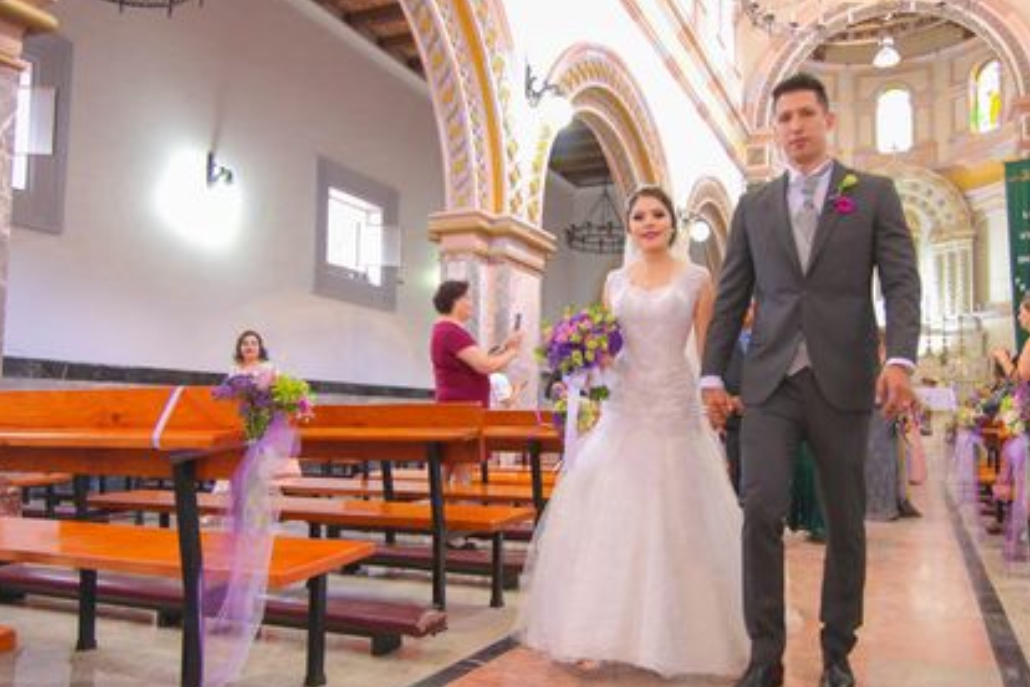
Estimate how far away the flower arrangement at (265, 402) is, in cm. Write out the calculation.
Opposite edges: (218, 389), (311, 389)
Actual size ~ 23.7 cm
Apparent size = 311 - 218 = 93 px
Focal length ~ 900 px
Depth = focal length * actual size / apparent size = 900 * 23.7 / 93 = 229.4 cm
